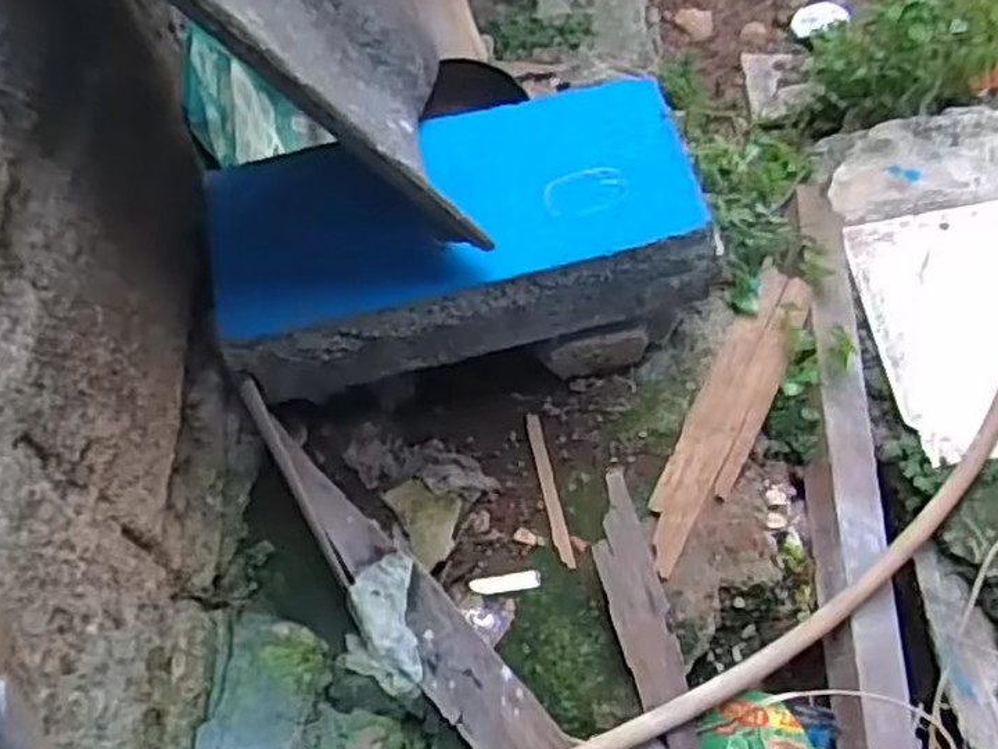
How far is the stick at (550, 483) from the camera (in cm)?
80.2
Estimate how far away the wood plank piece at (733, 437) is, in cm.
81.4
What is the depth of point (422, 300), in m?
0.725
